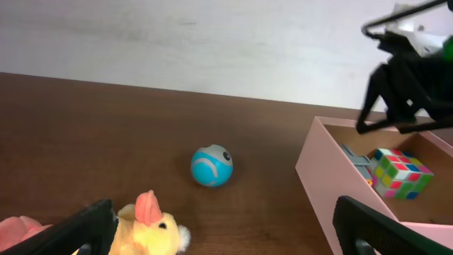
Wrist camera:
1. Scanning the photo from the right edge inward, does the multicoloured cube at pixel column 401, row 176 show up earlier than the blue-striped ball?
Yes.
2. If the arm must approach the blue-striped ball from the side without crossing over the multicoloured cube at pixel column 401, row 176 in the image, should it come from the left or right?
Left.
